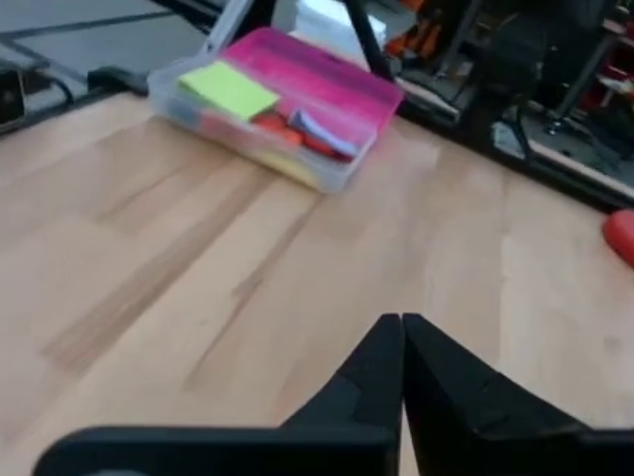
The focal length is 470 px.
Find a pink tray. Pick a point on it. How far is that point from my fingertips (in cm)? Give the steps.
Where the fingertips would meet: pixel (397, 332), depth: about 10.9 cm
Pink tray: pixel (286, 62), depth: about 62.7 cm
Ahead = object depth - fingertip depth = 62.7 - 10.9 = 51.8 cm
Right of the fingertips: about -10.0 cm
Down from the fingertips: about -27.7 cm
Total distance = sqrt(ahead^2 + right^2 + down^2) = sqrt(51.8^2 + (-10.0)^2 + (-27.7)^2) = 59.6 cm
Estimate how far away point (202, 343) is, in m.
0.276
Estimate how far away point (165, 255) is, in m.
0.319
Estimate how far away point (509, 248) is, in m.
0.497
